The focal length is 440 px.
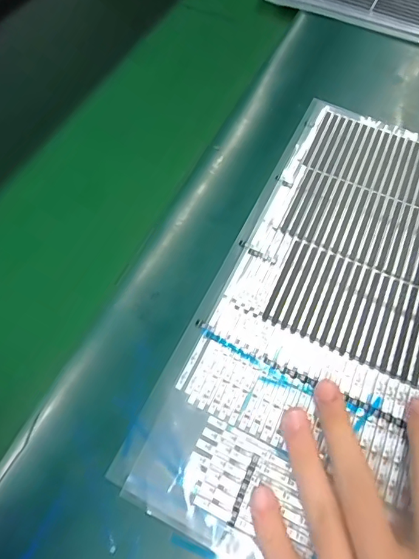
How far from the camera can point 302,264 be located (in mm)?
300

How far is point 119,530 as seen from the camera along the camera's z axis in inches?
10.22

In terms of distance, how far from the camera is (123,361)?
0.951 feet

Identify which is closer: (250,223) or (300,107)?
(250,223)

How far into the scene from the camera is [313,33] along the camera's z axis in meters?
0.386

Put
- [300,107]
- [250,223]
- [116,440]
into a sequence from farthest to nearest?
[300,107]
[250,223]
[116,440]

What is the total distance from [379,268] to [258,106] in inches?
6.62

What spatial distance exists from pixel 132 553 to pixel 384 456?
0.139 meters

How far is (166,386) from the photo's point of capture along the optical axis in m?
0.282

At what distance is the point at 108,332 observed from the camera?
0.979 ft

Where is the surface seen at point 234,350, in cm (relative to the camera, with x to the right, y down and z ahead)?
(1.7, 4.1, 28.5)

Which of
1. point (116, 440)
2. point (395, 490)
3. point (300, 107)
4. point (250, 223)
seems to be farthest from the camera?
point (300, 107)

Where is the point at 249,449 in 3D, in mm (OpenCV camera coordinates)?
(24, 90, 263)

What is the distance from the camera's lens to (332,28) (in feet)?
1.275

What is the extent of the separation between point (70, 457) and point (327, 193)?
0.760 feet

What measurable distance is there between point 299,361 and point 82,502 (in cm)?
13.6

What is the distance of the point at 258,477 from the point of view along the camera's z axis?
25.8 cm

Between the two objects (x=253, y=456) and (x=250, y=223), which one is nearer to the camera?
(x=253, y=456)

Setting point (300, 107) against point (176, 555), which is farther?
point (300, 107)

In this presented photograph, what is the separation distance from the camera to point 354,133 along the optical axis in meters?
0.339

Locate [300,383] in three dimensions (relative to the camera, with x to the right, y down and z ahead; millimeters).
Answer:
(56, 60, 273)

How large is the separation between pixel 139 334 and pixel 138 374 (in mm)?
24

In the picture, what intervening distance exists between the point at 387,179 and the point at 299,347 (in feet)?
0.490
